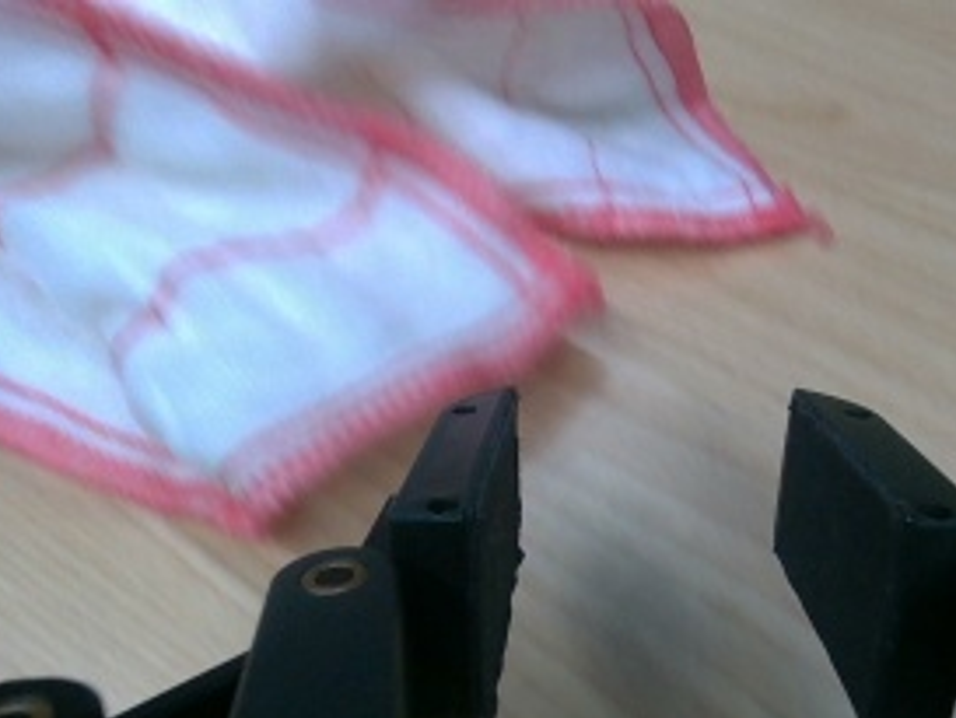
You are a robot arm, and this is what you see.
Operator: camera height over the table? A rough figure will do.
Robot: About 12 cm
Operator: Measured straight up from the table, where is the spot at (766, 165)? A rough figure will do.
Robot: About 0 cm
